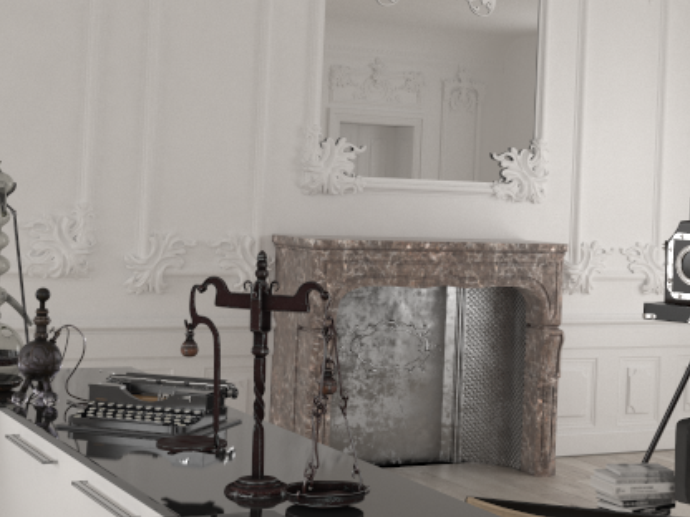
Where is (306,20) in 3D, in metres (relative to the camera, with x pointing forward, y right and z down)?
(7.59, -0.20, -1.24)

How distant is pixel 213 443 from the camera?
121 inches

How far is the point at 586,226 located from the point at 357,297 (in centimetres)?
147

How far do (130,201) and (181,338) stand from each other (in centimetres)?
73

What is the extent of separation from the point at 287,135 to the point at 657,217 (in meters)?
2.43

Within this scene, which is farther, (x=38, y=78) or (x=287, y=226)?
(x=287, y=226)

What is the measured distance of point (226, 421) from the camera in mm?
3804

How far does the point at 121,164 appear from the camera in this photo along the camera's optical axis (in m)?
7.21

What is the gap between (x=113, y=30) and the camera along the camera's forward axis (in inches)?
281

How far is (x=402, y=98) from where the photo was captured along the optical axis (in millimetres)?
7865

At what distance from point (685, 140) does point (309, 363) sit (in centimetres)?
295

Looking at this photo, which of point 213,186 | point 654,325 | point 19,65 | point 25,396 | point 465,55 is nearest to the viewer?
point 25,396

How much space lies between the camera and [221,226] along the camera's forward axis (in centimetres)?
746

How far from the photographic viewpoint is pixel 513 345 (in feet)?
26.4

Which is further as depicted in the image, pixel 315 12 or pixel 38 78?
pixel 315 12

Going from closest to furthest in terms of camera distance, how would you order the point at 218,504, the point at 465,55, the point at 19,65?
the point at 218,504 → the point at 19,65 → the point at 465,55

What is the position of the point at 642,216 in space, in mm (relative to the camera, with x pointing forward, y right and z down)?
(8614, 1766, -250)

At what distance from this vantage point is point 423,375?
815 cm

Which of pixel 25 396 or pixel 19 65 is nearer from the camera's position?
pixel 25 396

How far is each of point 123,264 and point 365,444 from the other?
5.66ft

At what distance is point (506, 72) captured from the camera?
8141mm

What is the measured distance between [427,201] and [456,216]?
21 centimetres

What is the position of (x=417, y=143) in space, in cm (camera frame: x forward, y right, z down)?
(792, 39, -63)
